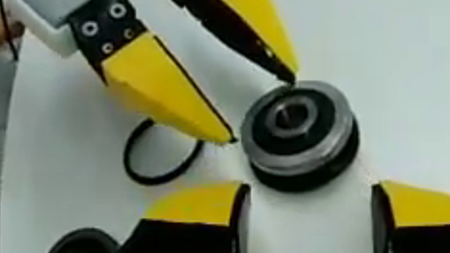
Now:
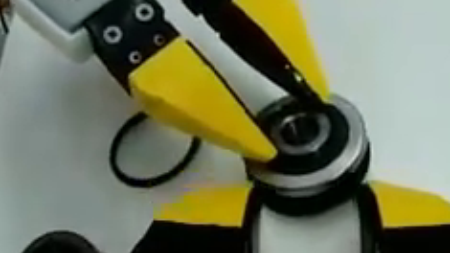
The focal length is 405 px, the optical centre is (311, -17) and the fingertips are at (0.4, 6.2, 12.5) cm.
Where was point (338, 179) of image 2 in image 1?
[326, 158]
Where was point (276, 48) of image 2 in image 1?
[248, 27]
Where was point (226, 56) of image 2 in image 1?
[208, 42]
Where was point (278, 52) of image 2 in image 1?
[250, 30]
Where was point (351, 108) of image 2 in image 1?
[335, 91]
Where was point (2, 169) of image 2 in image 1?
[26, 174]
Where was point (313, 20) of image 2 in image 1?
[281, 3]
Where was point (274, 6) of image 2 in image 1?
out of view
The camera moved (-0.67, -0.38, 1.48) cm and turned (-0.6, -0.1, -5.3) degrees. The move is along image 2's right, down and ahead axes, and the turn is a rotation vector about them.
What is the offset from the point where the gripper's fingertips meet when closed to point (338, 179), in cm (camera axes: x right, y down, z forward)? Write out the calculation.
In image 1: (326, 158)
Lens distortion: too large to triangulate
Estimated depth ≈ 11.4 cm
Right of the camera ≈ 0.8 cm
Down from the camera ≈ 6.0 cm
From the fingertips = (right, down, depth) − fingertips = (0.8, 6.0, 11.4) − (0.4, 6.2, 12.5) = (0.4, -0.2, -1.1) cm
If I closed now, would that point be between the fingertips? yes
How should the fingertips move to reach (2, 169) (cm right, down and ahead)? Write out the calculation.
In image 1: (26, 174)
Lens distortion: too large to triangulate
Estimated depth ≈ 14.4 cm
Right of the camera ≈ -15.6 cm
Down from the camera ≈ 9.4 cm
From the fingertips = (right, down, depth) − fingertips = (-15.6, 9.4, 14.4) − (0.4, 6.2, 12.5) = (-16.0, 3.2, 1.9) cm
If I closed now, would that point be between the fingertips? no
